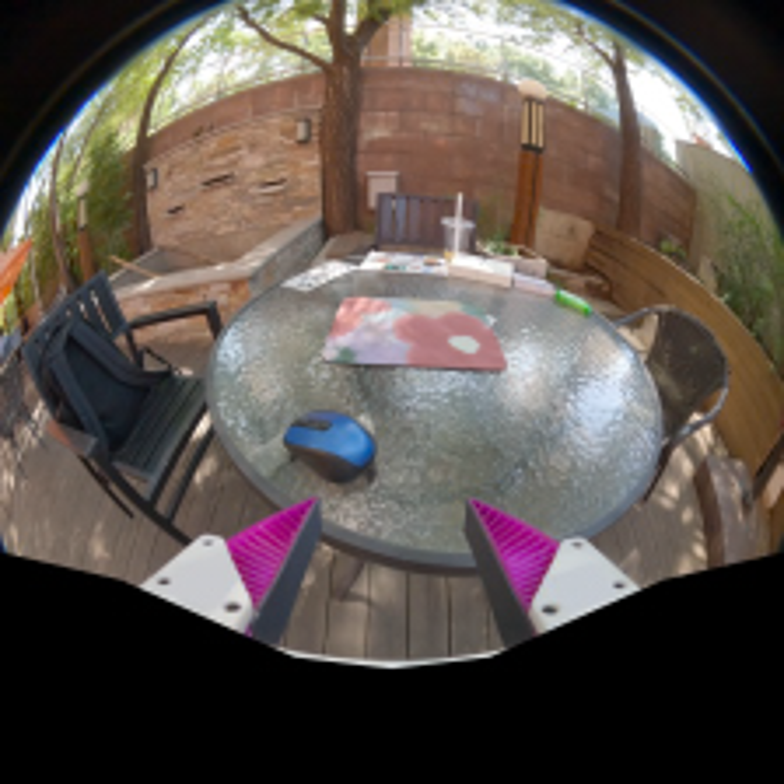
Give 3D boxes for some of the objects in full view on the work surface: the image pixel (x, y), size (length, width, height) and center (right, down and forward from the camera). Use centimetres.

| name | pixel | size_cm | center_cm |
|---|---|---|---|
| blue computer mouse | [334, 446] | [8.4, 4.9, 3.3] | [-5.7, 5.1, 27.6] |

